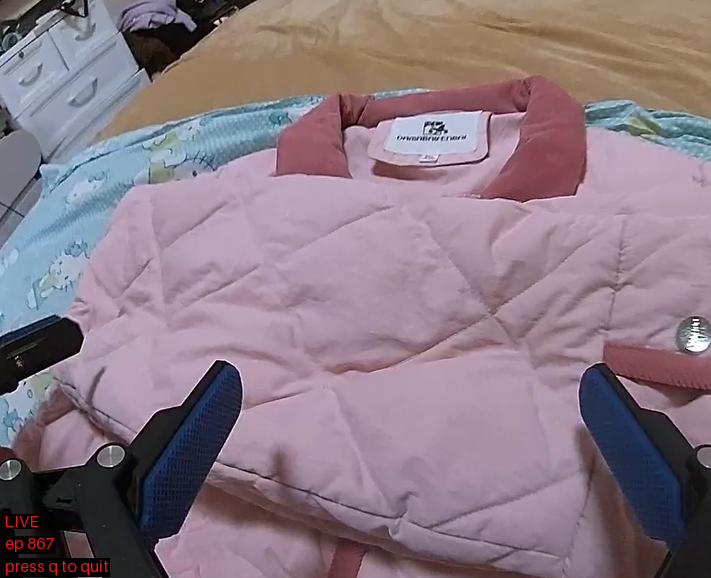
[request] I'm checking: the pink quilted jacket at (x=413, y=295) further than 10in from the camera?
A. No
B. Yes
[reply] A
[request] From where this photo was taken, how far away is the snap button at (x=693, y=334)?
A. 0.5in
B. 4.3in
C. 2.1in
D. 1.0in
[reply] B
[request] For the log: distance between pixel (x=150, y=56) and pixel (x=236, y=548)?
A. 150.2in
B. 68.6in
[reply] B
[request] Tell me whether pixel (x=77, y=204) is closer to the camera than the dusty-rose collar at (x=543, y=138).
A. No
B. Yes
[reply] A
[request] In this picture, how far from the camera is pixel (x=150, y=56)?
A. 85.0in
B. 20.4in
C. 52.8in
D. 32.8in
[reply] C
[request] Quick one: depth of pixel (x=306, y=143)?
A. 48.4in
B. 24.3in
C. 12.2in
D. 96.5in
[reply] C
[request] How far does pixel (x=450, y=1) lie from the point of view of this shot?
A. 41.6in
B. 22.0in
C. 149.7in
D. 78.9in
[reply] B
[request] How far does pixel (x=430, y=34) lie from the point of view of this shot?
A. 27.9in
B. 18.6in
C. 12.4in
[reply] B
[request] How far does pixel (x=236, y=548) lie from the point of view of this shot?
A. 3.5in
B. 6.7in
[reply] B
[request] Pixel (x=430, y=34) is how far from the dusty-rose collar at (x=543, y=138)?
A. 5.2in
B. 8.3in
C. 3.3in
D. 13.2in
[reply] D
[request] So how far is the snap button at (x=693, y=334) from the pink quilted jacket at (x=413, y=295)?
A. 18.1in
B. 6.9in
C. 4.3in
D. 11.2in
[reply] C
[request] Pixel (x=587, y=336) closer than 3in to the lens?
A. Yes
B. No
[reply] B
